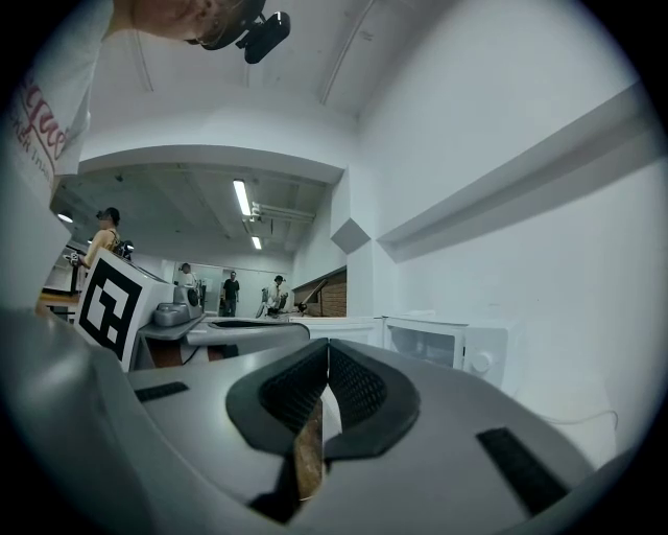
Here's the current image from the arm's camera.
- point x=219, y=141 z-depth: 2.9 ft
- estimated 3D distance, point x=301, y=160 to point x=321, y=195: 6.5 ft
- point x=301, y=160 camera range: 3.8 ft
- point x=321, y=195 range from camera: 10.1 ft
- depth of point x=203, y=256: 16.0 ft
